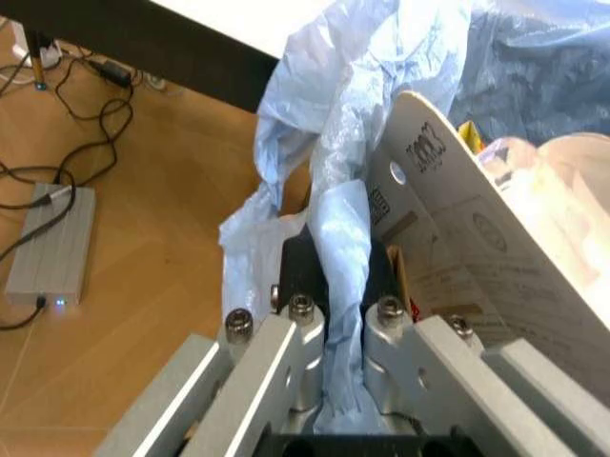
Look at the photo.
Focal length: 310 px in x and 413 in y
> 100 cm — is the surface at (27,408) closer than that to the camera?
yep
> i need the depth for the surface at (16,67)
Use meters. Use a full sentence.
In camera coordinates, the surface at (16,67) has a depth of 0.99 m.
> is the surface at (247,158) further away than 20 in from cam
yep
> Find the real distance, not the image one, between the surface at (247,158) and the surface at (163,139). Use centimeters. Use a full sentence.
The estimated distance from the surface at (163,139) to the surface at (247,158) is 30 cm.
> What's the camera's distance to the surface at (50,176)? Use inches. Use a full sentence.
From the lens, the surface at (50,176) is about 34 in away.
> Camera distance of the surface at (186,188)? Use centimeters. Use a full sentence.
Along the camera's viewing axis, the surface at (186,188) is 104 cm out.
